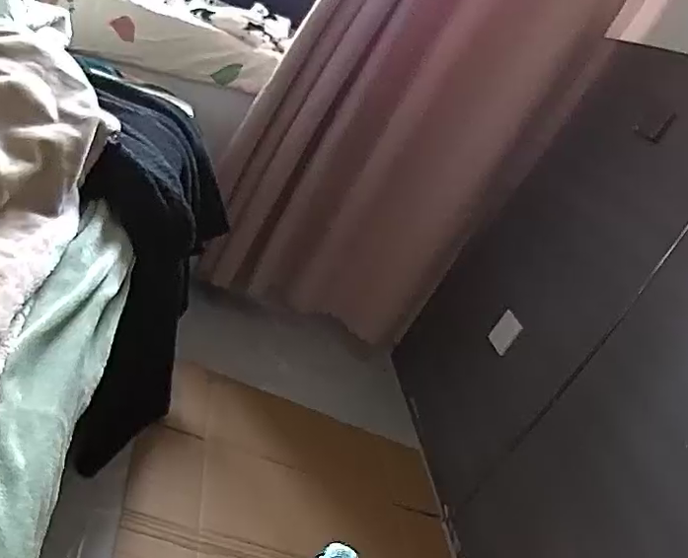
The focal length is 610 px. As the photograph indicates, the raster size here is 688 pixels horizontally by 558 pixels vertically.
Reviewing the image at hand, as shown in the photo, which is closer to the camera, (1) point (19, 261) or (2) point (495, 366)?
(1) point (19, 261)

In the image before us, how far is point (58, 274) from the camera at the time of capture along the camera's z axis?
488 mm

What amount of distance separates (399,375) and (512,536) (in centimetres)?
74.6

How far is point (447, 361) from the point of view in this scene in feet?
5.090

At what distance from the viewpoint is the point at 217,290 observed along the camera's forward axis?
1.652 meters

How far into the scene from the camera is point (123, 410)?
916 mm

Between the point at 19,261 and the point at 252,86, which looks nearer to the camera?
the point at 19,261

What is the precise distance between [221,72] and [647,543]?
1.396 metres

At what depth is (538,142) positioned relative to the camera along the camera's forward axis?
155.0 cm

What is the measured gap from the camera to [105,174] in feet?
2.116

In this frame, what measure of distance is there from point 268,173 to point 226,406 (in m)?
0.587

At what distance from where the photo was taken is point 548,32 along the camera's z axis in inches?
55.85

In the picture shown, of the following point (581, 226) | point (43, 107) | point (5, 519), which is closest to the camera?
point (5, 519)

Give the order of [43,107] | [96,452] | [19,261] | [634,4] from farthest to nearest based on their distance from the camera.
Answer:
[634,4], [96,452], [43,107], [19,261]

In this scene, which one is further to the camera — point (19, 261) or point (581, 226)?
point (581, 226)

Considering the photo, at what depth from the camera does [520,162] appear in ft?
5.154

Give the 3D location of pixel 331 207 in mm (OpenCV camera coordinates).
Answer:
(-31, -188, 1579)

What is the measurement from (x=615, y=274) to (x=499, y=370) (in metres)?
0.357

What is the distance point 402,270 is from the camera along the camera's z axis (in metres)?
1.657

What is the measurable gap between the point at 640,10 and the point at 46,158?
5.180 ft

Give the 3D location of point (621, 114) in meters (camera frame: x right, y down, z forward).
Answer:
(0.657, -0.437, 1.336)

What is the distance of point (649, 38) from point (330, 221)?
100.9cm

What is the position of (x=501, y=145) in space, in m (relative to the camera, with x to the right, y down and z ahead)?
(0.401, -0.362, 1.520)
